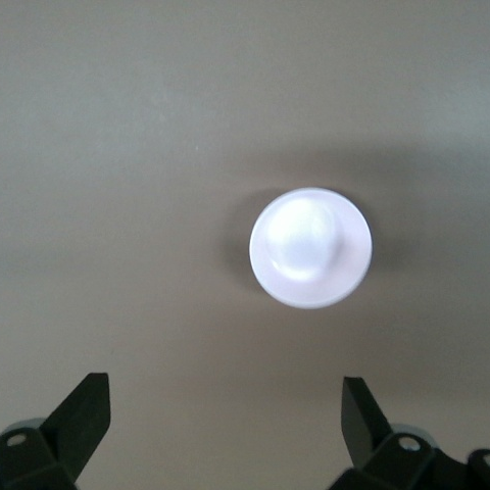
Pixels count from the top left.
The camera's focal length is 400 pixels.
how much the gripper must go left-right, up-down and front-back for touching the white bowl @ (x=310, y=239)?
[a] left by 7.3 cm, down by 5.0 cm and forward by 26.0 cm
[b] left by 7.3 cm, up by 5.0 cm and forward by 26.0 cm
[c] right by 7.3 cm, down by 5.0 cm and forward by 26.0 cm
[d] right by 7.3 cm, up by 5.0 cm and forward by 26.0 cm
d

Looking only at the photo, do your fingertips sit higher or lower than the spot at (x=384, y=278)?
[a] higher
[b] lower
b

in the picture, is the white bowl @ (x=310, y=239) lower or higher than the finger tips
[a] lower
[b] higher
b

